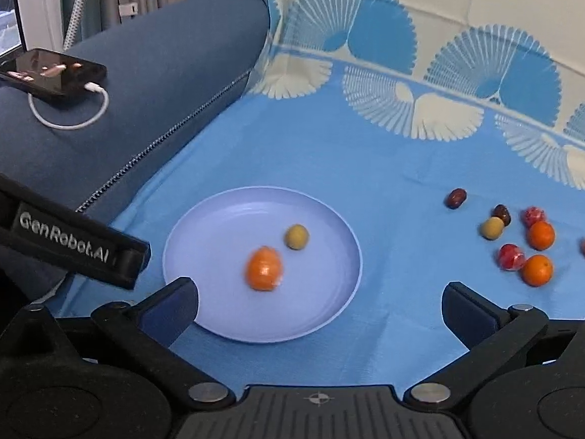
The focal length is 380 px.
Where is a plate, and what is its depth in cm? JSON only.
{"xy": [210, 248], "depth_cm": 39.0}
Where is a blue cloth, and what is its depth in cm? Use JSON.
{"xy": [389, 182], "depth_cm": 51.6}
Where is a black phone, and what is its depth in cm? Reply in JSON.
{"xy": [50, 75], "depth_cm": 32.9}
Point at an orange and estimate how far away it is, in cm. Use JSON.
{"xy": [538, 269], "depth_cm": 38.3}
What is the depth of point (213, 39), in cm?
55.5
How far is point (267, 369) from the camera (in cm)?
30.0
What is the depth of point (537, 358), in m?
0.078
